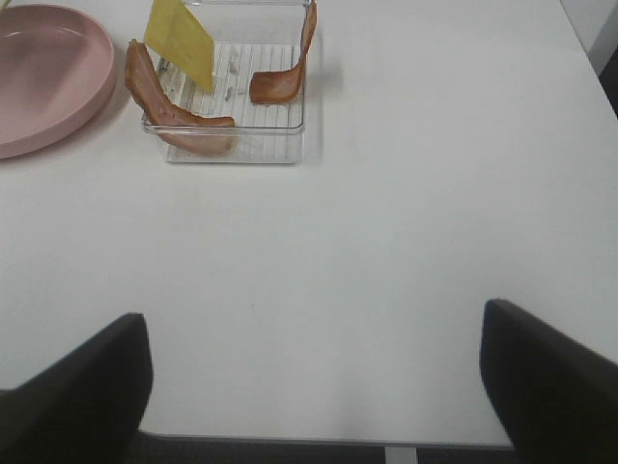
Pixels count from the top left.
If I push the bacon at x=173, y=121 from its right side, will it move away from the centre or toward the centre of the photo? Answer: Away from the centre.
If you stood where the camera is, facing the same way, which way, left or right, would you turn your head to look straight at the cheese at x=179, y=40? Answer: Left.
